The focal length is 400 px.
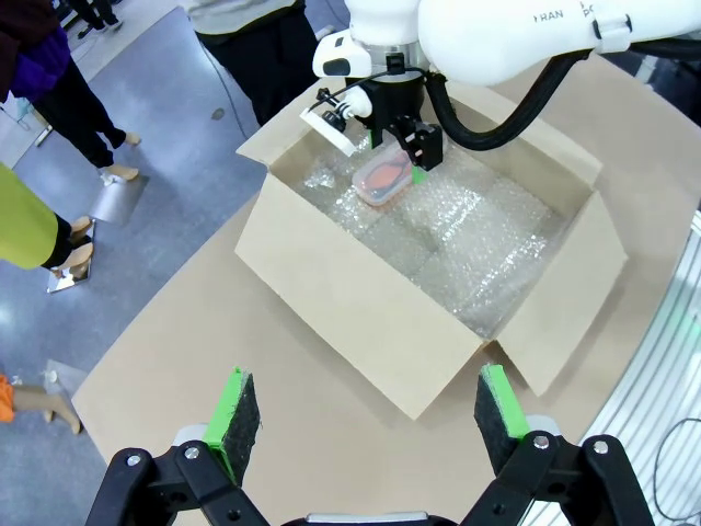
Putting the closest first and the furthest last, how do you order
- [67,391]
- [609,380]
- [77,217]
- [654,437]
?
[609,380], [654,437], [67,391], [77,217]

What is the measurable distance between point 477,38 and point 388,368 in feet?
1.147

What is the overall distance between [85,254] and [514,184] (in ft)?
5.996

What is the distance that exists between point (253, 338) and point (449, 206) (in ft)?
1.090

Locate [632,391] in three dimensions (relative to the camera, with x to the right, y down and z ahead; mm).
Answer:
(493, 214, 546)

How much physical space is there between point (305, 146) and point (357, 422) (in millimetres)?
383

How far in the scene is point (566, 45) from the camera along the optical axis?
0.808ft

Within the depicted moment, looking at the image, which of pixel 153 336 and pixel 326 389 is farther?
pixel 153 336

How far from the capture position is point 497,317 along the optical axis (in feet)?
1.541

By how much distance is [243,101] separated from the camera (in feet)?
6.478

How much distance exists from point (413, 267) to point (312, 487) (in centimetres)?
31.6

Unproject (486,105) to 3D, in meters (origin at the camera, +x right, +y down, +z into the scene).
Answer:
(0.199, -0.238, 0.523)

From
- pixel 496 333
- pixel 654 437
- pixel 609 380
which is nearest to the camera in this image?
pixel 496 333

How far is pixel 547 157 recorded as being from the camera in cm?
46.7

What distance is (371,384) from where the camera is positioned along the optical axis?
491mm

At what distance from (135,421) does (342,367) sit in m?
0.328

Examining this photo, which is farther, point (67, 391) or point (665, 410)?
point (67, 391)

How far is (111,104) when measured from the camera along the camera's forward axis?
2.224m

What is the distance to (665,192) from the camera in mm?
520

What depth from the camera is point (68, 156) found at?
6.910 ft

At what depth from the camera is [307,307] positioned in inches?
19.51

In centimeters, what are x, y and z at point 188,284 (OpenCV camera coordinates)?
(-24.7, 2.4, 57.5)

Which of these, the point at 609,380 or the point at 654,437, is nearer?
the point at 609,380
